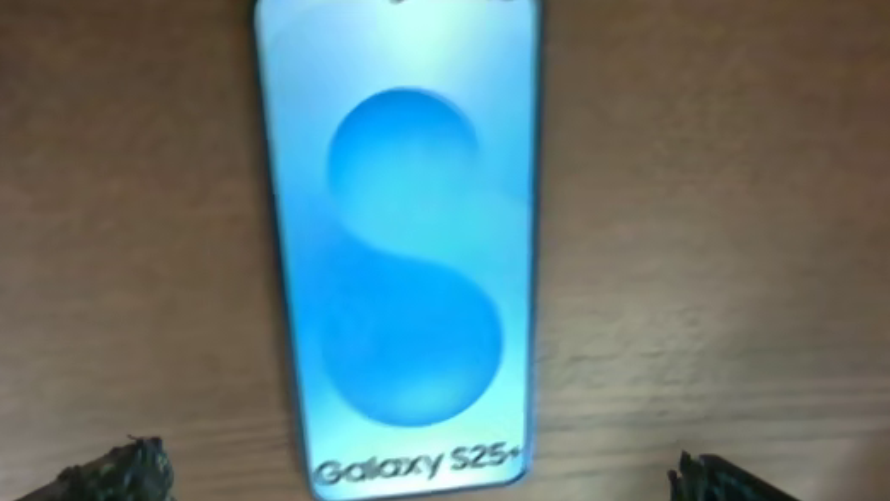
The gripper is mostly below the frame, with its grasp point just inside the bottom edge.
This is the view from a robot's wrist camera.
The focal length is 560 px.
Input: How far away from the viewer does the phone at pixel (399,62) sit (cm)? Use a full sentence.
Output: The phone is at a depth of 14.6 centimetres.
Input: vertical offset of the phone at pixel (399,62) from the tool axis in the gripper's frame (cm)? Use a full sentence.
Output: The up/down move of the end effector in its own frame that lines it up with the phone at pixel (399,62) is 6.1 centimetres up.
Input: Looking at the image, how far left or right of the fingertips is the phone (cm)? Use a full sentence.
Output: Centering the tool tip on the phone calls for a sideways translation of 0.8 centimetres left.
